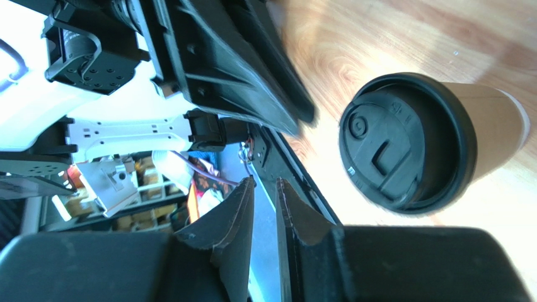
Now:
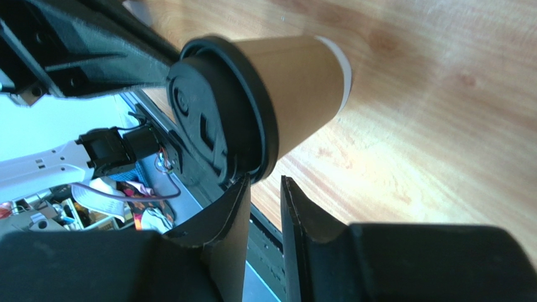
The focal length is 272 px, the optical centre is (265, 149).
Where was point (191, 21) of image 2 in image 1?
[334, 33]
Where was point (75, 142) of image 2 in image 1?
[183, 116]
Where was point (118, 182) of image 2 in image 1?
[191, 157]
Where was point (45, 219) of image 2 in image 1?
[125, 172]
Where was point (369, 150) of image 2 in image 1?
[524, 206]
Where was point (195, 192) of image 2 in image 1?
[270, 188]
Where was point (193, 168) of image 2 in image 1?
[277, 166]
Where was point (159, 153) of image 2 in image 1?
[243, 143]
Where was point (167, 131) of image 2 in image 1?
[261, 125]
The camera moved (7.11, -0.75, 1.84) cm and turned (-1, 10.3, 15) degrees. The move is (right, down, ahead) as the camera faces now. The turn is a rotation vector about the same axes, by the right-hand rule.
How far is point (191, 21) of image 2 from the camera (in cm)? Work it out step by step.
In image 1: (334, 33)
Lens distortion: small
Without the rotation = (334, 33) rotated by (1, -10.3, -15) degrees = (252, 22)
Disparity in x = 252 - 191 = 61 px
Pixels from centre = 252 - 265 = -13 px
Depth = (focal length * move right - pixels from centre * move ahead) / disparity = (272 * 7.11 - (-13) * 1.84) / 61 = (1933.92 - (-23.92)) / 61 = 1957.84 / 61 = 32.1 cm
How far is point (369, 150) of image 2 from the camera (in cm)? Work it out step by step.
In image 1: (524, 206)
Lens distortion: small
Without the rotation = (524, 206) rotated by (1, -10.3, -15) degrees = (448, 140)
Disparity in x = 448 - 369 = 79 px
Pixels from centre = 448 - 265 = 183 px
Depth = (focal length * move right - pixels from centre * move ahead) / disparity = (272 * 7.11 - 183 * 1.84) / 79 = (1933.92 - 336.72) / 79 = 1597.2 / 79 = 20.2 cm
